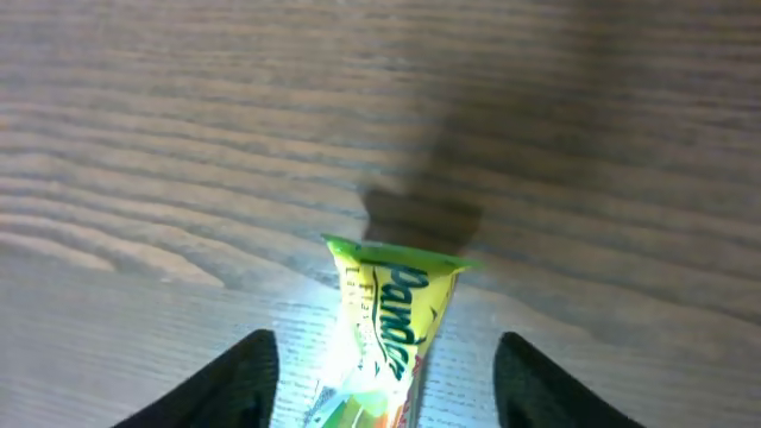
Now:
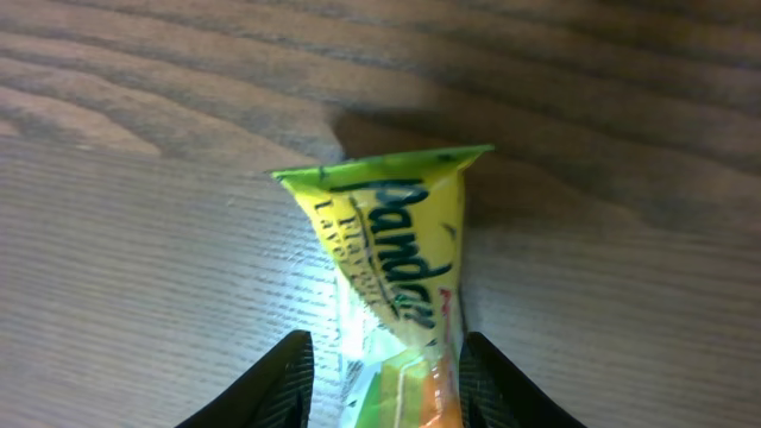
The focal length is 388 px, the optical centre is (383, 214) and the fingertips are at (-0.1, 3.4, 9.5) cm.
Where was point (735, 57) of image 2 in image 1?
[643, 220]
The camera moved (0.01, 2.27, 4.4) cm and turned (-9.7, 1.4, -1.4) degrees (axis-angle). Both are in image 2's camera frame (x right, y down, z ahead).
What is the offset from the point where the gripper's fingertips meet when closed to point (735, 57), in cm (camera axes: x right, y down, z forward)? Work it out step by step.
In image 1: (643, 220)
Lens distortion: small
With the camera's turn undone = (643, 220) rotated by (9.7, -1.4, 1.4) degrees = (633, 161)
Parallax in y = 161 - 57 = 104 px
Pixels from centre = 161 - 214 = -53 px
Depth = (focal length * move down - pixels from centre * move ahead) / parallax = (388 * 2.27 - (-53) * 4.4) / 104 = (880.76 - (-233.2)) / 104 = 1113.96 / 104 = 10.7 cm
Right of the camera = (x - centre x) * depth / focal length = (735 - 383) * 10.7 / 388 = 9.7 cm
Down from the camera = (y - centre y) * depth / focal length = (57 - 214) * 10.7 / 388 = -4.3 cm
Offset = (right, down, depth) - fingertips = (9.7, -4.3, 10.7) - (-0.1, 3.4, 9.5) = (9.8, -7.7, 1.2) cm
If I closed now, would that point be between the fingertips? no
